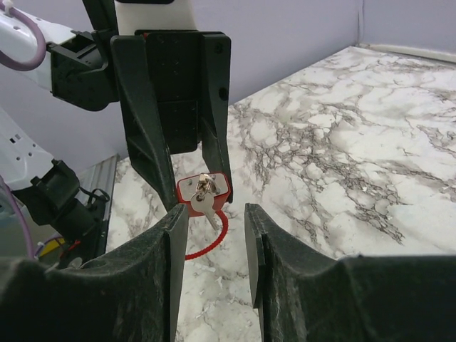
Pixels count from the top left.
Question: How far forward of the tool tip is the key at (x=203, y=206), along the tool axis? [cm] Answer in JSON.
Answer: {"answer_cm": 1.5}

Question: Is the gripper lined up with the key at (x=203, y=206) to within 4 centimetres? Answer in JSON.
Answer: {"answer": true}

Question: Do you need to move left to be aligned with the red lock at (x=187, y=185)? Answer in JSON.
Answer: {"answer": true}

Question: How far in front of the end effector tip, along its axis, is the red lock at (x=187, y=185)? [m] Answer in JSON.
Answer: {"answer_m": 0.027}

